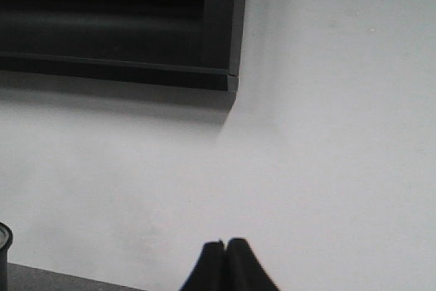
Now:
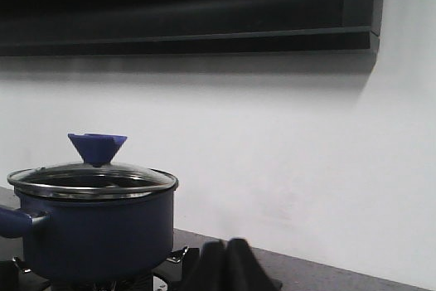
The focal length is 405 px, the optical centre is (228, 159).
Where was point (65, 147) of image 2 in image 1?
out of view
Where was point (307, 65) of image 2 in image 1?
[170, 96]
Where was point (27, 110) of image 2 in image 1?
out of view
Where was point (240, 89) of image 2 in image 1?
[98, 115]
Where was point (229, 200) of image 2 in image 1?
[86, 234]
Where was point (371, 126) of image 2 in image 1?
[231, 162]
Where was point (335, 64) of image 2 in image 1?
[197, 98]
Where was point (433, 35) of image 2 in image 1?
[286, 79]
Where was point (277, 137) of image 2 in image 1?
[138, 168]
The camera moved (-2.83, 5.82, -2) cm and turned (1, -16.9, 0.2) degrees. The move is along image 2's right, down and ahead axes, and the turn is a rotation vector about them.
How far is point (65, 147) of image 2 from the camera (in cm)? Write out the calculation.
In image 1: out of view, so can't triangulate
Estimated depth ≈ 85.5 cm
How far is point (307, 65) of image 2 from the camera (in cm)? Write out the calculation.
In image 1: (170, 96)
Lens distortion: small
Corrected for the turn = (170, 96) rotated by (-1, 16.9, -0.2) degrees = (290, 103)
Shift in y = 103 - 65 = 38 px
Pixels from centre = 103 - 159 = -56 px
Depth = (focal length * move down - pixels from centre * move ahead) / shift = (405 * 5.82 - (-56) * (-2)) / 38 = (2357.1 - 112) / 38 = 2245.1 / 38 = 59.1 cm
